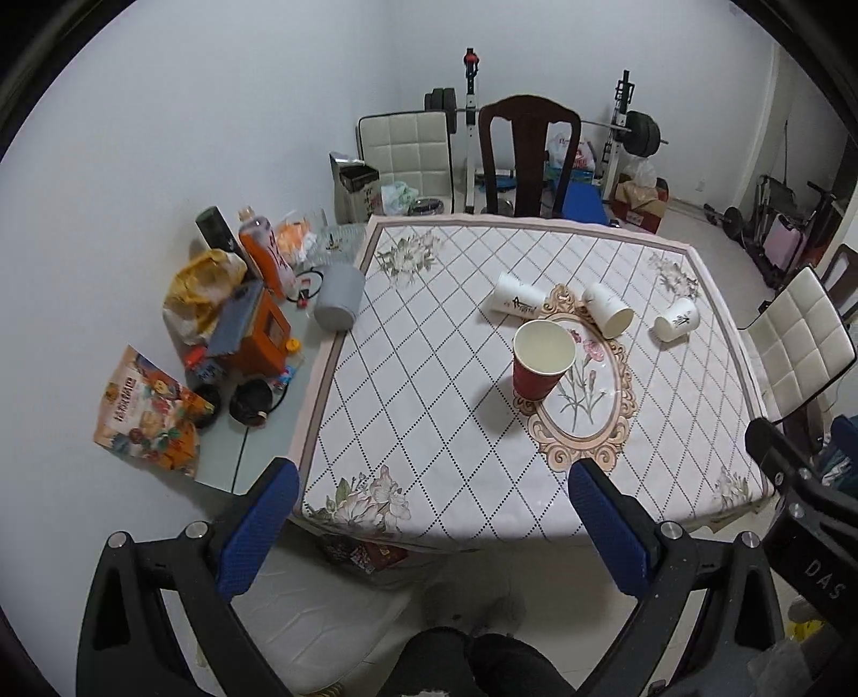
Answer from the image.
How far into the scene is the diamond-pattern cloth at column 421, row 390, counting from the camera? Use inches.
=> 20.7 in
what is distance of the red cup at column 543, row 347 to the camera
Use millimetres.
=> 433 mm
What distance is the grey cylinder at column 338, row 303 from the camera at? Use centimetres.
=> 55.2 cm
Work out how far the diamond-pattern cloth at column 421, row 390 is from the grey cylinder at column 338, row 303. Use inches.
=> 8.3 in
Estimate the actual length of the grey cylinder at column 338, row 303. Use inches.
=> 5.1 in
